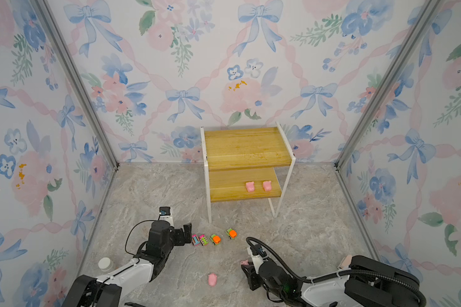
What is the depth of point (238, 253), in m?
0.93
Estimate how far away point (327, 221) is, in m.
1.01
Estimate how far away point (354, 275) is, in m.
0.51
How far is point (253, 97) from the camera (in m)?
0.98
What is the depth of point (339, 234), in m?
0.97
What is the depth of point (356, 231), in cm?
98.9
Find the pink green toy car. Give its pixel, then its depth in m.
(204, 241), 0.924 m
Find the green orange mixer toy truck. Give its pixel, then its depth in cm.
(215, 238), 93.1 cm
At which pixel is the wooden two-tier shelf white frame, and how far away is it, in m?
(240, 162), 0.773 m
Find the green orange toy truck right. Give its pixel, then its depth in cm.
(232, 233), 94.6 cm
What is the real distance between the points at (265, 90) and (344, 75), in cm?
30.1
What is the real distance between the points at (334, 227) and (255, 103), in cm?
62.7
